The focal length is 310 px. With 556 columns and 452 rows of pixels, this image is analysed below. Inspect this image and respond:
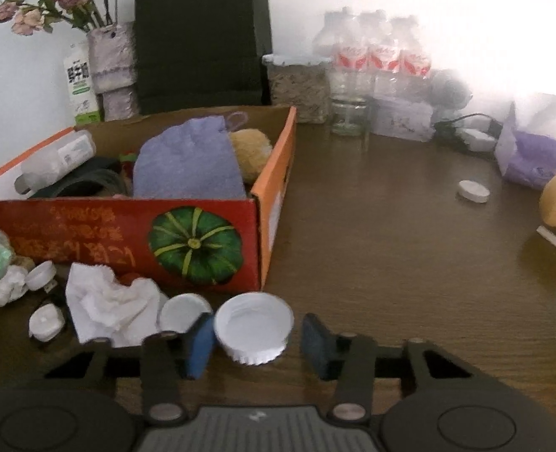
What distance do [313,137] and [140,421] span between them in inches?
18.44

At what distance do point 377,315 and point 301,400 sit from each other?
7.5 cm

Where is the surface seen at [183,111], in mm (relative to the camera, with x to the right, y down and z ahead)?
(-115, -144, 359)

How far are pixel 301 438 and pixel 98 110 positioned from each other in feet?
2.559

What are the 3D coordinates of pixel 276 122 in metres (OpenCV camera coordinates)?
(0.000, -0.122, 0.353)

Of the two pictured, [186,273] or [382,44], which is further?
[382,44]

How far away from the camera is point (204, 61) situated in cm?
50.2

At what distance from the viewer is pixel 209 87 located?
1.730ft

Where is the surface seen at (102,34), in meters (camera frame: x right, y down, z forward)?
(-0.348, -0.401, 0.477)

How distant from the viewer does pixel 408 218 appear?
280 millimetres

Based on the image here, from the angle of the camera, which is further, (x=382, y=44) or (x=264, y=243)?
(x=382, y=44)

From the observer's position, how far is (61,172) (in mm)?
293

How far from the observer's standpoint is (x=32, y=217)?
0.602 feet

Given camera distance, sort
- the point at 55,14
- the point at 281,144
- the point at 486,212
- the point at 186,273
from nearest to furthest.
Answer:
the point at 186,273 < the point at 281,144 < the point at 486,212 < the point at 55,14

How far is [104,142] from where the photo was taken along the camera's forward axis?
39.3cm

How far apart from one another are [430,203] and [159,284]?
0.272 m

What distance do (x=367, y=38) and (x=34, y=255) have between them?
609 millimetres

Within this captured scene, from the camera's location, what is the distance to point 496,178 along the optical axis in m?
0.367

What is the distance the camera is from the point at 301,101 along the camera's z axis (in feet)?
1.707

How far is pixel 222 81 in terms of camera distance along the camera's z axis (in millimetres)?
516

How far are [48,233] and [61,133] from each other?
0.860 feet

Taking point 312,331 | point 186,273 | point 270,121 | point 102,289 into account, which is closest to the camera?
point 312,331

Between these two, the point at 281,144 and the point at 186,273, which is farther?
the point at 281,144
